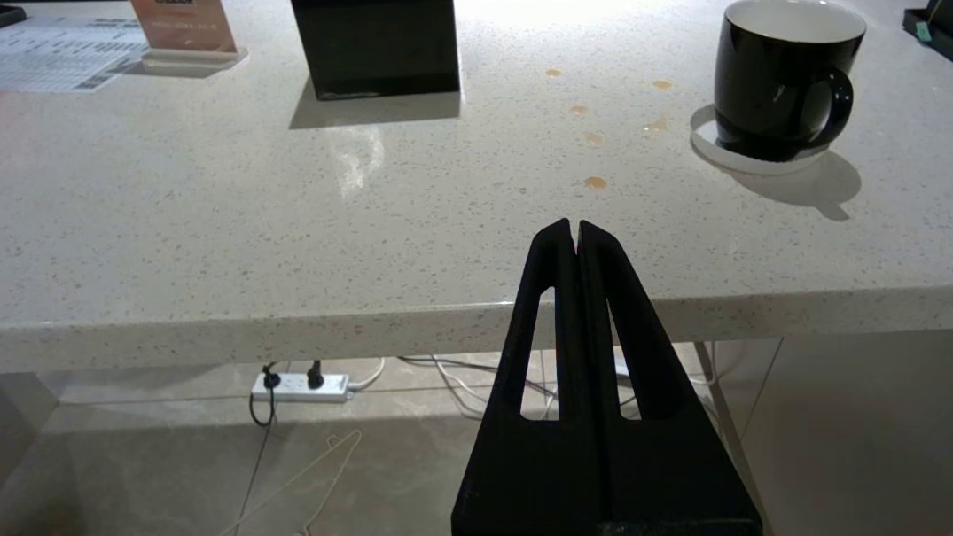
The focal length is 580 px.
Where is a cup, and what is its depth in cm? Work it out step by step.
Location: (790, 36)
Edge pixels: (717, 67), (852, 91)
Size in the image = √((852 - 717)² + (91 - 67)²) = 137 px
Actual size ≈ 9.0 cm
Distance from the camera = focal length × actual size / size in the image = 580 × 9.0 / 137 = 38.1 cm
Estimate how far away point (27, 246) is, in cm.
37.5
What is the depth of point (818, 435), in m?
0.826
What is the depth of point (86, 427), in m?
1.296
